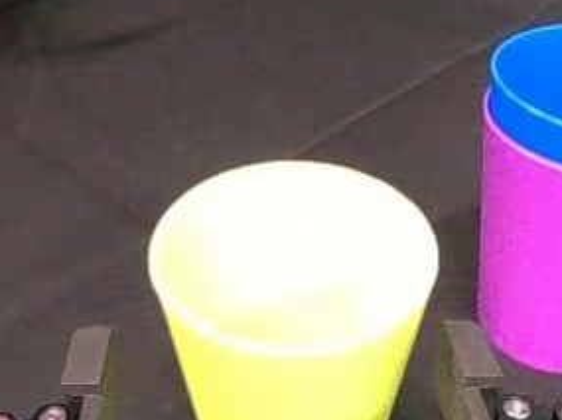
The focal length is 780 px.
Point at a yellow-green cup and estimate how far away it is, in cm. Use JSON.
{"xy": [290, 269], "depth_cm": 20.5}
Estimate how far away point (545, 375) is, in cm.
24.0
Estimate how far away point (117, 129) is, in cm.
36.8
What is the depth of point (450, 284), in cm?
27.7
